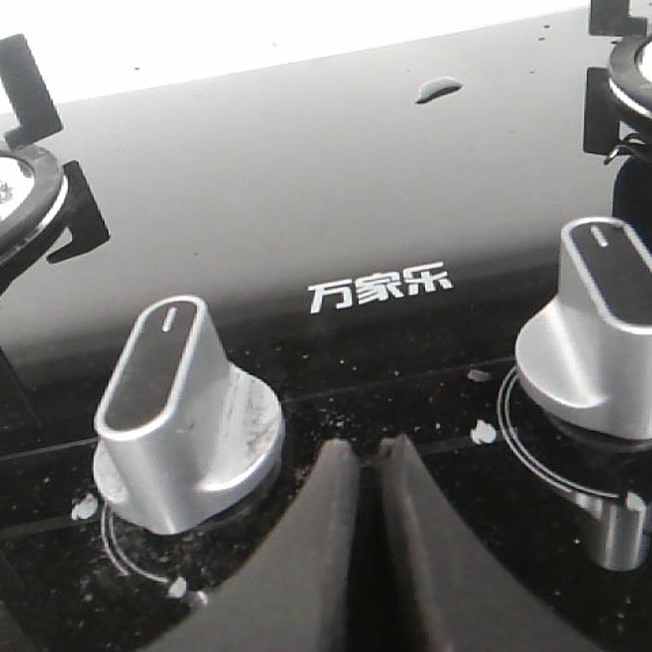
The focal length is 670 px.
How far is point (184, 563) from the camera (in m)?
0.147
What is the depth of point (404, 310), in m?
0.208
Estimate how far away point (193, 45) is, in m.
0.523
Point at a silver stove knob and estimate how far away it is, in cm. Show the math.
Location: (190, 427)
Edge pixels: (121, 357), (233, 503)
Apparent size = √((233 - 121)² + (503 - 357)²) = 184 px
True size ≈ 3.8 cm
Depth = focal length · true size / apparent size = 670 · 3.8 / 184 = 13.8 cm
